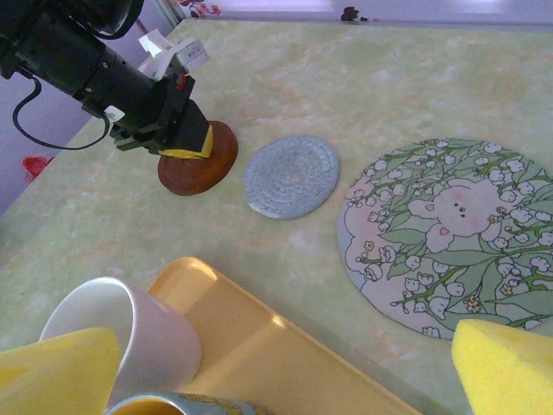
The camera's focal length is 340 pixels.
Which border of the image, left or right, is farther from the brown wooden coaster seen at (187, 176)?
right
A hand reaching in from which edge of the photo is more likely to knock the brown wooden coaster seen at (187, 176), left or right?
left
